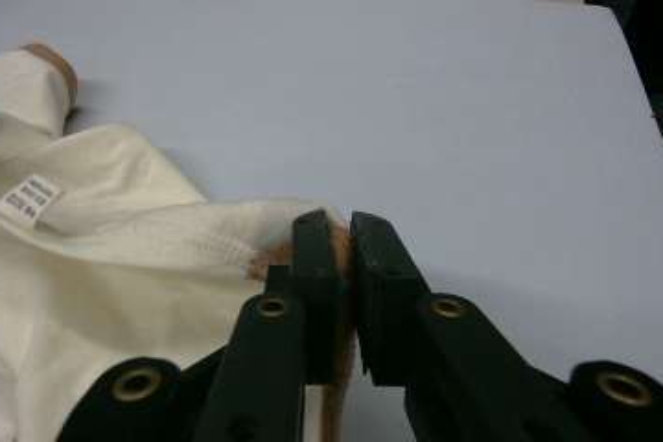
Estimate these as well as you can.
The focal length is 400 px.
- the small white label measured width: 16 mm
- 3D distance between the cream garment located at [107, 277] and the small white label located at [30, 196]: 59 mm
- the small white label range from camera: 181 mm
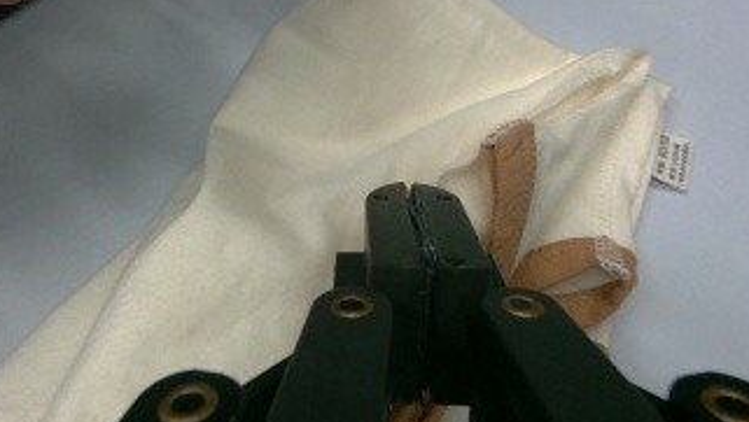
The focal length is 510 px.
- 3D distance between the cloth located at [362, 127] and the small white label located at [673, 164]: 98 mm
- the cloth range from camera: 162 mm
